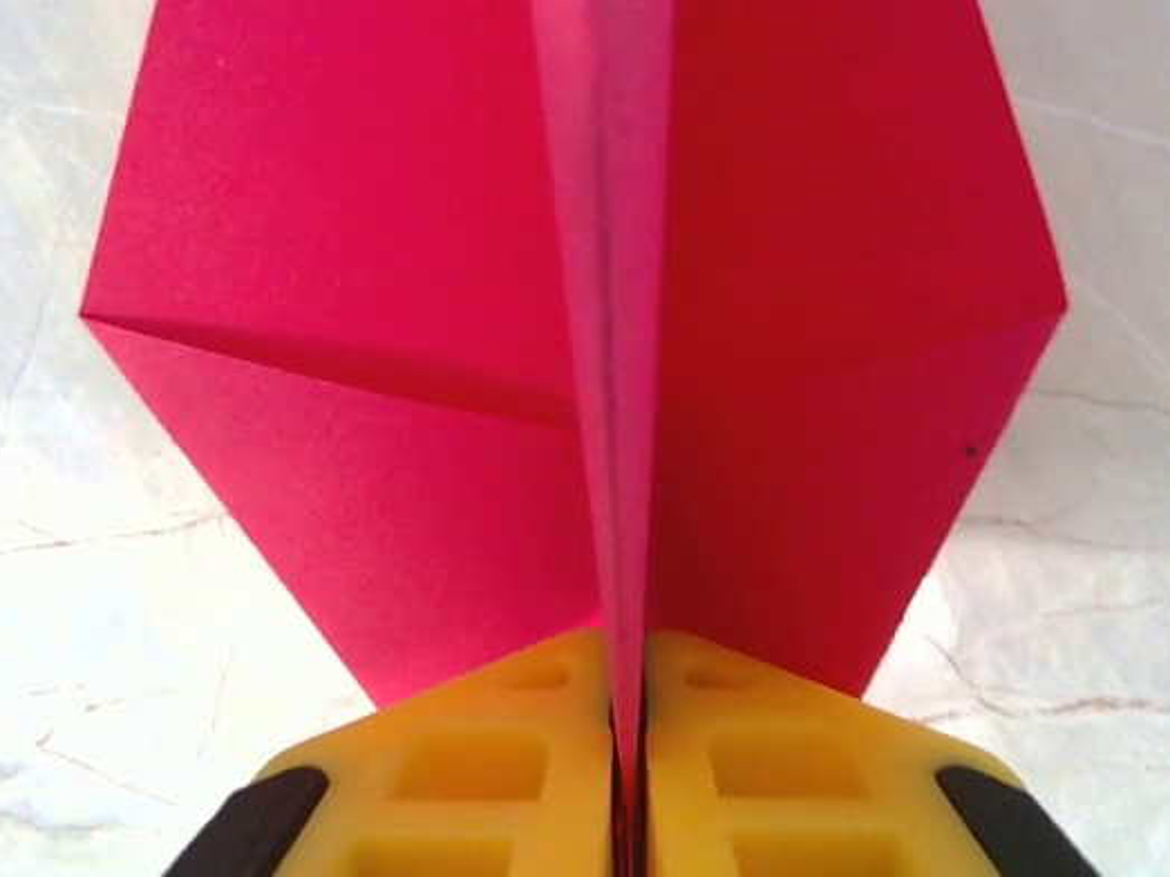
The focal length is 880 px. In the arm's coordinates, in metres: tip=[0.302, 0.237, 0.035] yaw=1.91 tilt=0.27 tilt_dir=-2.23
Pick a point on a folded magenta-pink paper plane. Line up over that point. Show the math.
Folded magenta-pink paper plane: pixel (403, 229)
Spot straight below the gripper: (656, 565)
Offset right in the picture ≈ -0.022 m
Offset up in the picture ≈ 0.047 m
Picture right, in the arm's axes = (cos(yaw), sin(yaw)) = (cos(1.91), sin(1.91)) = (-0.333, 0.943)
Picture up, in the arm's axes = (-sin(yaw), cos(yaw)) = (-0.943, -0.333)
Move = offset right × picture right + offset up × picture up = -0.022 × (-0.333, 0.943) + 0.047 × (-0.943, -0.333) = (-0.037, -0.036) m
New position = tip + move = (0.302, 0.237) + (-0.037, -0.036) = (0.265, 0.201) m
Distance to move = √((-0.037)² + (-0.036)²) = 0.052 m
Lined up to begin with (within 0.02 m)? 0.052 ≥ 0.02, so no
